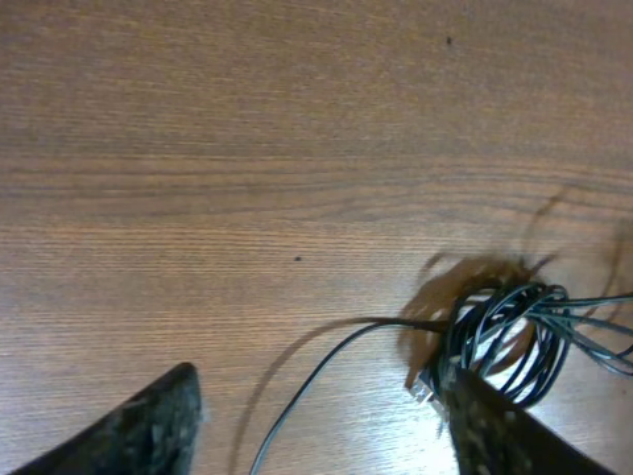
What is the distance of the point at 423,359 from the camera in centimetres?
27.6

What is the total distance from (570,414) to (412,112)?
255 millimetres

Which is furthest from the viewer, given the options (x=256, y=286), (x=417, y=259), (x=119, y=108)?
(x=417, y=259)

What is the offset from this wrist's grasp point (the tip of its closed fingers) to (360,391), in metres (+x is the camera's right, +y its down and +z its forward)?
(0.025, 0.063, 0.173)

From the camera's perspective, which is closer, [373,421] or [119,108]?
[119,108]

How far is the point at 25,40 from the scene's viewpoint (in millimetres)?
205

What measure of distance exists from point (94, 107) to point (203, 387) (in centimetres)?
15.9

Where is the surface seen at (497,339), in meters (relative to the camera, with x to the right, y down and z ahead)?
(0.113, 0.064, 0.261)

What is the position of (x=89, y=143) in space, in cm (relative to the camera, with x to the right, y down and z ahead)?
(-11.3, -4.7, 21.6)

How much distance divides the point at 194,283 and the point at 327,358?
0.087 meters

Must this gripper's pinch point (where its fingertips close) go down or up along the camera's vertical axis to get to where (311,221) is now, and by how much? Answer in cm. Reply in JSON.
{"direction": "up", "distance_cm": 4.3}

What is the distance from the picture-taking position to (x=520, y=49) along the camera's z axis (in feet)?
0.874

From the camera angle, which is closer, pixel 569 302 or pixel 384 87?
pixel 384 87

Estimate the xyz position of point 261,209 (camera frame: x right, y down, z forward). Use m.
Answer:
(-0.030, -0.016, 0.240)

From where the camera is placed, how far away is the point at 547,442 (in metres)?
0.062

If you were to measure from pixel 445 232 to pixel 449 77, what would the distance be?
0.313ft

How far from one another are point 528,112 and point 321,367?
8.23 inches

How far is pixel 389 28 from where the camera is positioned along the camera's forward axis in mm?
245

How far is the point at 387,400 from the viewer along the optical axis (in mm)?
273

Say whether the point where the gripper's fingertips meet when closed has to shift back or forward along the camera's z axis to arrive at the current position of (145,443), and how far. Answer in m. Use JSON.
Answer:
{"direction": "back", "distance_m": 0.029}

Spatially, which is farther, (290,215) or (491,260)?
(491,260)

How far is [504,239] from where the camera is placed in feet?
0.918

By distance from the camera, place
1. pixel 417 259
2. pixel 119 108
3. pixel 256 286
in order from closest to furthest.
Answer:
pixel 119 108 < pixel 256 286 < pixel 417 259

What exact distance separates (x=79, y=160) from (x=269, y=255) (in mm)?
107

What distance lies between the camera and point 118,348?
0.231m

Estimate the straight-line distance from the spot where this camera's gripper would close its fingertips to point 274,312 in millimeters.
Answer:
156

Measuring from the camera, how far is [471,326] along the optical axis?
252mm
